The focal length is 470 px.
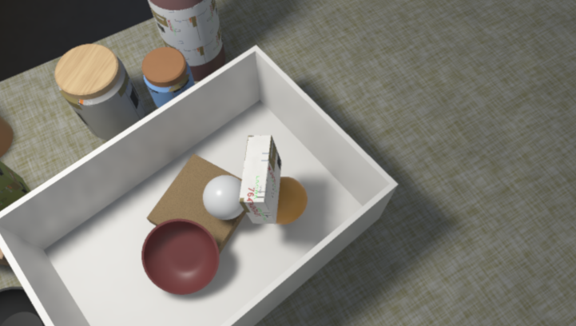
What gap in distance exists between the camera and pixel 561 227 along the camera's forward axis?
2.082 ft

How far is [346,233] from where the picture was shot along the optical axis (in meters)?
0.538

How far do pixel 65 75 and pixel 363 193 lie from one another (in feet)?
1.353

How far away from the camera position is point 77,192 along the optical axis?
573mm

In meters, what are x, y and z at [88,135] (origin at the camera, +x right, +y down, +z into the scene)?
(-0.298, -0.041, 0.693)

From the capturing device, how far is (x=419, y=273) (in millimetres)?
607

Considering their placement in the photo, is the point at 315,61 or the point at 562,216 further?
the point at 315,61

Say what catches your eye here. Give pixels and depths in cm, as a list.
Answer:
- bowl (180, 256): 59.3 cm
- ball (223, 197): 56.8 cm
- box (260, 180): 51.6 cm
- jar (99, 89): 58.5 cm

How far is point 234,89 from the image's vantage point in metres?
0.647

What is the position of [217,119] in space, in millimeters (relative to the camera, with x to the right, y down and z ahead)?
(-102, -63, 675)

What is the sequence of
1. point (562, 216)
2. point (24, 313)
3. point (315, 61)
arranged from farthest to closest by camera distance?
point (315, 61) → point (562, 216) → point (24, 313)

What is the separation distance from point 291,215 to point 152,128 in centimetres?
20.5

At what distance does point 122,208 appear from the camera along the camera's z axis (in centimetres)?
64.1

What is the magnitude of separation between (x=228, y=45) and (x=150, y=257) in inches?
14.54

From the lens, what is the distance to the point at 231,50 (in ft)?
2.498

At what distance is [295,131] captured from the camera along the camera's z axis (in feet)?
2.213

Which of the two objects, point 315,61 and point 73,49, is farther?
point 315,61

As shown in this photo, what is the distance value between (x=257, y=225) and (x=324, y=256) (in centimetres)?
11.8
